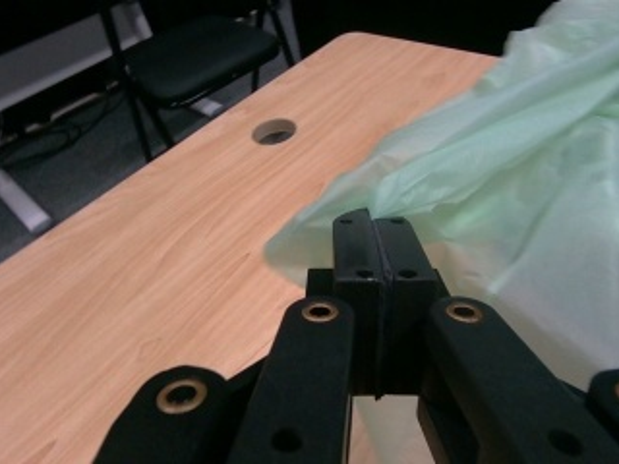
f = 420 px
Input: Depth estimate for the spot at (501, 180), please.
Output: Approximately 14.4 centimetres.
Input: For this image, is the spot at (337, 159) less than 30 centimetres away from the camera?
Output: No.
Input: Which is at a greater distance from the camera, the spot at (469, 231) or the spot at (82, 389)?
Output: The spot at (82, 389).
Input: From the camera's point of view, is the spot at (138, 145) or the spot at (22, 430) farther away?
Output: The spot at (138, 145).
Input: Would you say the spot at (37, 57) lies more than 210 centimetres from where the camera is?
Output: No.
